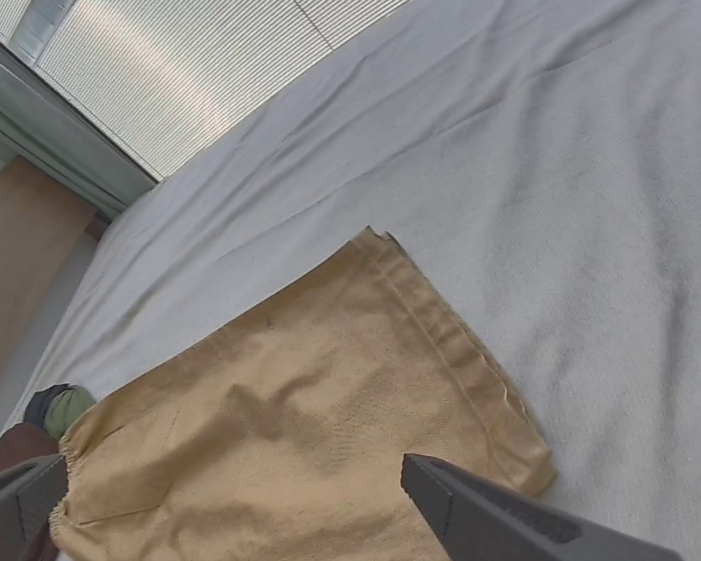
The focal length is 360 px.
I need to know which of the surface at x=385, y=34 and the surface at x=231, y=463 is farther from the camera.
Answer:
the surface at x=385, y=34
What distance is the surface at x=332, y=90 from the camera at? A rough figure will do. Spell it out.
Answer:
six hundred eighty-four millimetres
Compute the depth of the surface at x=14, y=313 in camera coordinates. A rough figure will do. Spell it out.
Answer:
seven hundred fifty-seven millimetres
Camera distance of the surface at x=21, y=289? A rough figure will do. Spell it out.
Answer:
seven hundred ninety-eight millimetres
